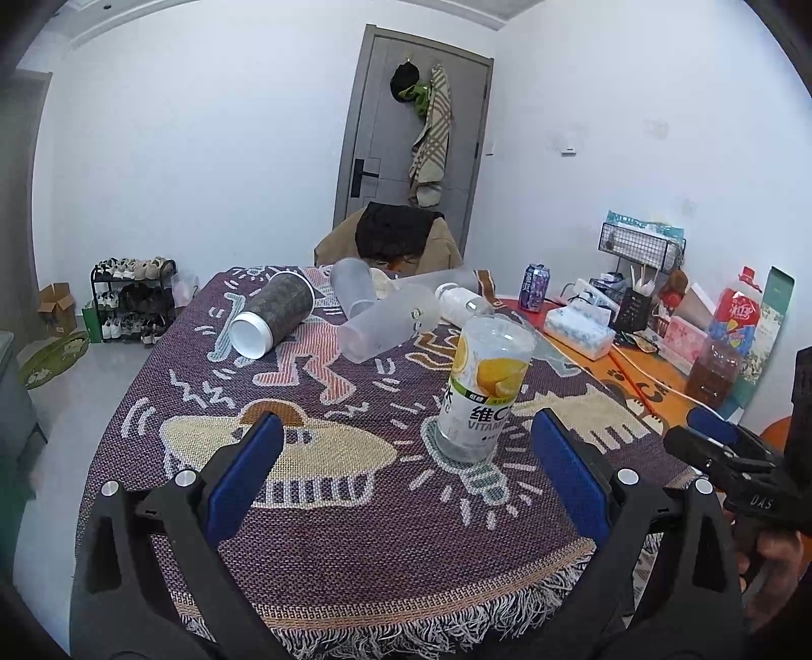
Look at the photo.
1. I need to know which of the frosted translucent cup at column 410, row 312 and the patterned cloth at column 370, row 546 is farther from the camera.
frosted translucent cup
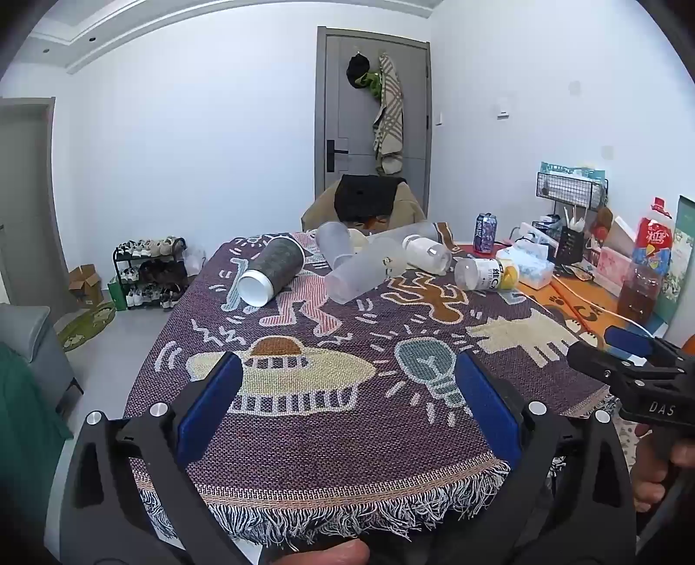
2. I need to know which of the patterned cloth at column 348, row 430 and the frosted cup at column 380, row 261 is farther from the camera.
frosted cup
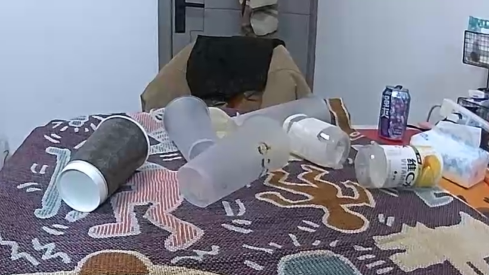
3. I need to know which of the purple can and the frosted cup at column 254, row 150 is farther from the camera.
purple can
